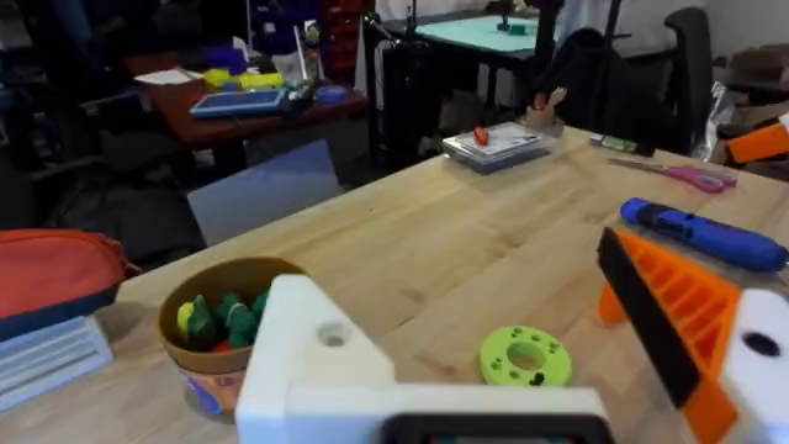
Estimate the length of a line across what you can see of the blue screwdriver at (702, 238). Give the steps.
Real span ≈ 4.6 cm
Edge pixels: (699, 251), (709, 218)
Span in the image = √((709 - 699)² + (251 - 218)²) = 34 px
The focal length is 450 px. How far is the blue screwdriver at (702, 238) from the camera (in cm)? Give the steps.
Distance from the camera = focal length · real span / span in the image = 450 · 4.6 / 34 = 60.9 cm
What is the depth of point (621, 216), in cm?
68.9
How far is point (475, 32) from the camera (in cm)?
206.6
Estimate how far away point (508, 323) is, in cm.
51.4
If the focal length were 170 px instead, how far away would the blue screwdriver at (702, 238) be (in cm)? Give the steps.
Distance from the camera = focal length · real span / span in the image = 170 · 4.6 / 34 = 23.0 cm
